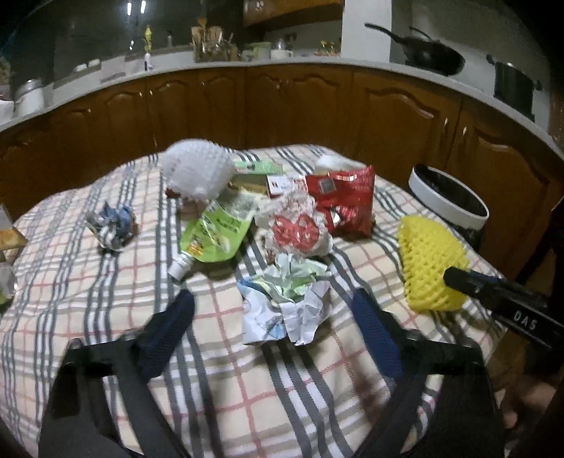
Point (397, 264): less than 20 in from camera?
Yep.
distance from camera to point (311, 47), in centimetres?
Around 125.5 cm.
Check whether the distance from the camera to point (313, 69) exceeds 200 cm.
Nope.
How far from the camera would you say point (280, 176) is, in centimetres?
Around 29.2 cm.
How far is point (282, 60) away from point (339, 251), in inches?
Around 47.3 in.
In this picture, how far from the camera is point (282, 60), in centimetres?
Around 92.9 cm.
